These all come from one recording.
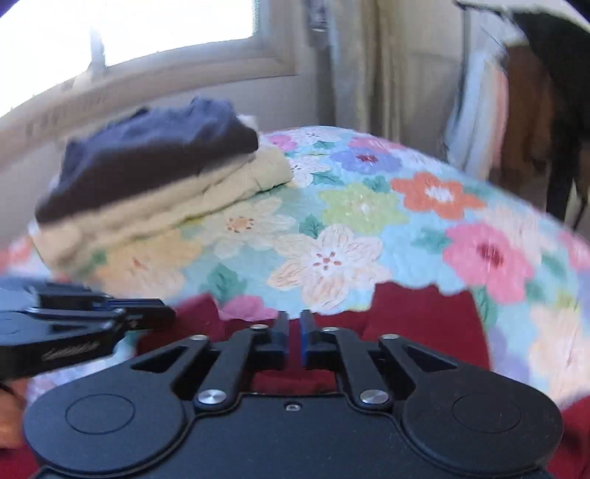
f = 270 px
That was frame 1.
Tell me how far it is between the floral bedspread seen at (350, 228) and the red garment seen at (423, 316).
~17.6 cm

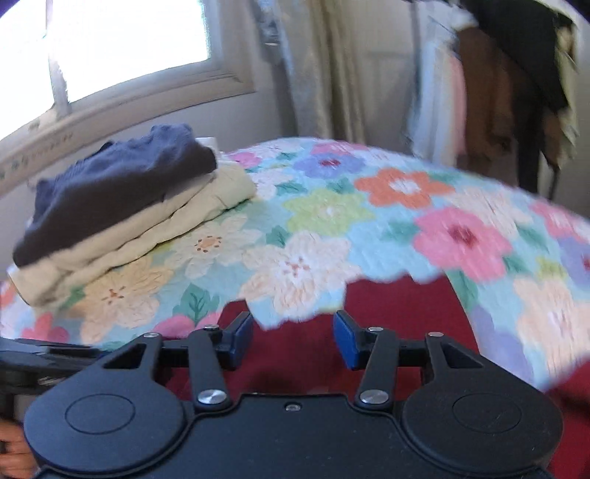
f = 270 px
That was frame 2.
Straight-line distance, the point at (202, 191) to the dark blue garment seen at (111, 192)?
~15.0 cm

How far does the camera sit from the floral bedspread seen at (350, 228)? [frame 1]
~38.1 cm

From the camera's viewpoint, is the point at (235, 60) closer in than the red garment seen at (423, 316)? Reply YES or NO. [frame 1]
NO

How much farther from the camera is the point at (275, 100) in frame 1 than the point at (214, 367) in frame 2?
100.3 cm

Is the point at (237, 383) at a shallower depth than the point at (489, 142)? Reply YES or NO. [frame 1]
YES

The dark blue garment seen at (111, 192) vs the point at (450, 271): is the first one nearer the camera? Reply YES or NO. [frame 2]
NO

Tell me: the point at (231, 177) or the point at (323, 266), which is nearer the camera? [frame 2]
the point at (323, 266)

